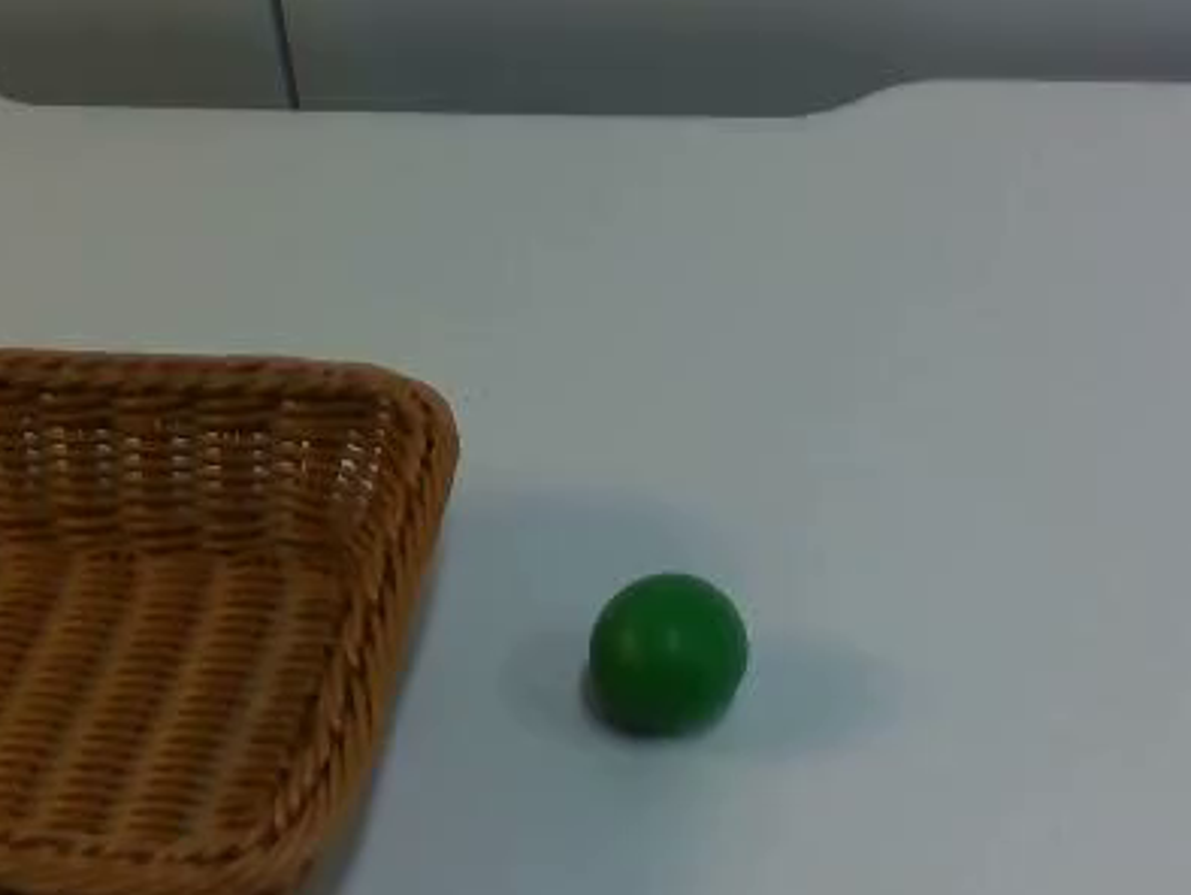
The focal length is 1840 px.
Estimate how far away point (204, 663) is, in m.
0.557
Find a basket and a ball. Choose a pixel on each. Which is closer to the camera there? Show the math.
Basket: pixel (13, 364), depth: about 57.4 cm
Ball: pixel (666, 657), depth: about 49.5 cm
Compare the depths: 49.5 < 57.4
Closer: ball
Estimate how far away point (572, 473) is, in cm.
60.1
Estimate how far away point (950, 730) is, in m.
0.508
